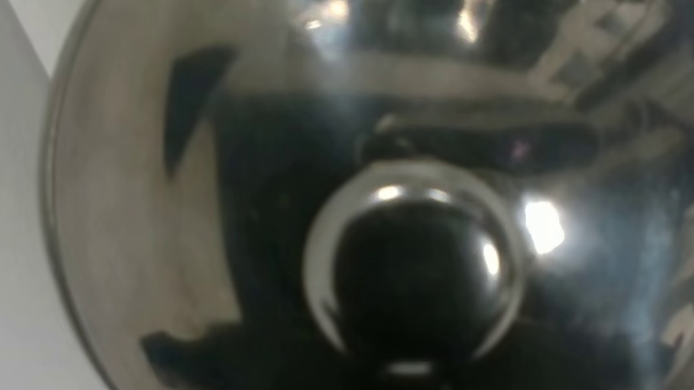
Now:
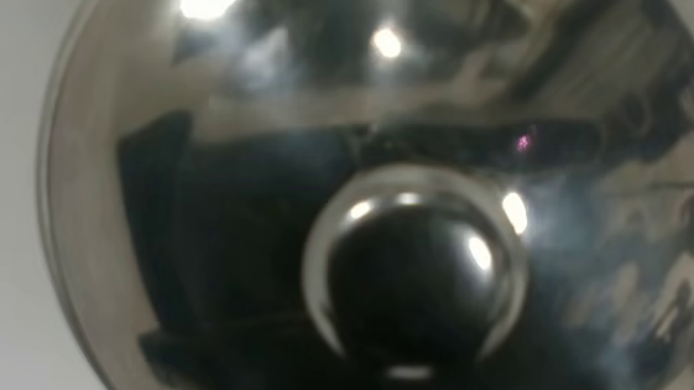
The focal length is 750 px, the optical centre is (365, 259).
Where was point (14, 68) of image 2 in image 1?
out of view
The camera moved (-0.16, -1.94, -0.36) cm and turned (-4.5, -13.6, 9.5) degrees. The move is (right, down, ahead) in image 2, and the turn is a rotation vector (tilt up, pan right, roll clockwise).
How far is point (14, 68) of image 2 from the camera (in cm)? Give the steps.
In image 1: out of view, so can't triangulate
Depth by eye ≈ 26.3 cm
